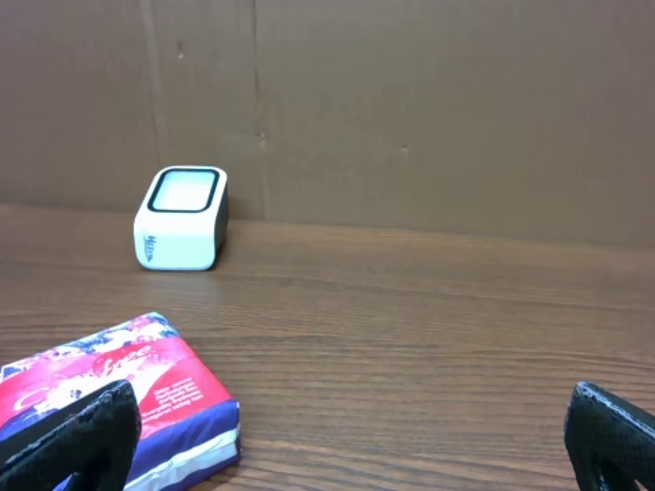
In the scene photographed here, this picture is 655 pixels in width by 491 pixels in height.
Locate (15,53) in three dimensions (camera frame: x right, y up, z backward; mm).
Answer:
(-413, 255, -603)

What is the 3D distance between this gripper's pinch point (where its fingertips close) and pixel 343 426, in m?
0.243

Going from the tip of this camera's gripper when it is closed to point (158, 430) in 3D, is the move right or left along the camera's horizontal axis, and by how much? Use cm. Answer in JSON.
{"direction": "left", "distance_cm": 9.6}

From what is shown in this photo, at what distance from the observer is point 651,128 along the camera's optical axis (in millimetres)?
537

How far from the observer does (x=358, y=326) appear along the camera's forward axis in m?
0.426

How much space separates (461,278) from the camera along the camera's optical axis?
51.1cm

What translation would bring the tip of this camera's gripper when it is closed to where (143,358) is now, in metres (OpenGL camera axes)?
(-0.125, -0.040, -0.201)

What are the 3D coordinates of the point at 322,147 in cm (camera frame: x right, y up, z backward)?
(-0.5, 13.3, -60.5)

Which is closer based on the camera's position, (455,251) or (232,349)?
(232,349)

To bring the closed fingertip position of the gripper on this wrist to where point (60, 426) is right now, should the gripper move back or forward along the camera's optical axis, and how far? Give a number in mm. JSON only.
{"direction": "back", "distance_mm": 21}

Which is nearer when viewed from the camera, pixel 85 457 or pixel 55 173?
pixel 85 457

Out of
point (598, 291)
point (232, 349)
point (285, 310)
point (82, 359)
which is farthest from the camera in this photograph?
point (598, 291)

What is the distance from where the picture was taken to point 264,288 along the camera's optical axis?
0.486 metres

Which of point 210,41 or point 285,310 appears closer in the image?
point 285,310

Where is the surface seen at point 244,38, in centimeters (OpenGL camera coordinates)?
(-10.2, 25.9, -55.7)

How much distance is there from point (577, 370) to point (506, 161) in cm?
30.5

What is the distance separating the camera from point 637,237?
60.3 centimetres

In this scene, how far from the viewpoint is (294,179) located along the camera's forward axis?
0.631 m

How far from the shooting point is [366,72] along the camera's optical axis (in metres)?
0.555

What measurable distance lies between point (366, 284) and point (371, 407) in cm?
18.2

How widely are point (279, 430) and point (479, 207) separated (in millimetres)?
430

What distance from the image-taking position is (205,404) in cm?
26.3

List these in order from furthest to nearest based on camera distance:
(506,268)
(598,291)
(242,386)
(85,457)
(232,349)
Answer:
1. (506,268)
2. (598,291)
3. (232,349)
4. (242,386)
5. (85,457)

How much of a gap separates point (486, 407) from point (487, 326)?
109mm

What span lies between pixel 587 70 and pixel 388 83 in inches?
9.53

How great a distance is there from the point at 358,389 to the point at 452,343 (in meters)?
0.109

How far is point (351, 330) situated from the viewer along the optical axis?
421mm
